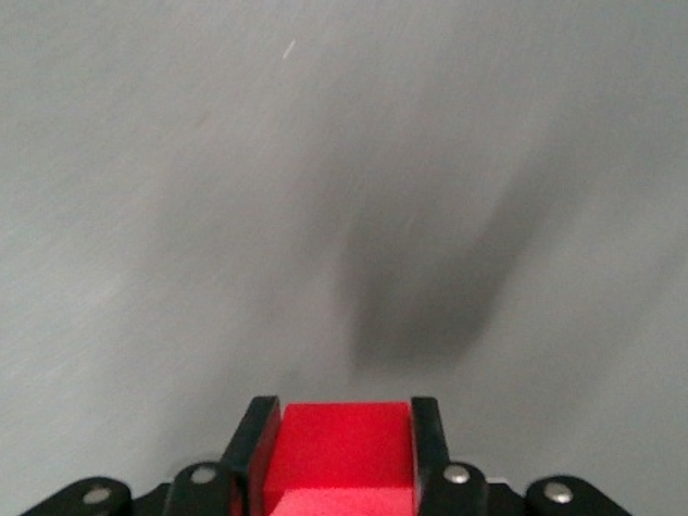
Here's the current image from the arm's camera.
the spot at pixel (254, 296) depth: 19.9 cm
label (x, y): not in frame
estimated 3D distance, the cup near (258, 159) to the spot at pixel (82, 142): no cup in this image
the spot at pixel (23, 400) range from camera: 20.4 cm
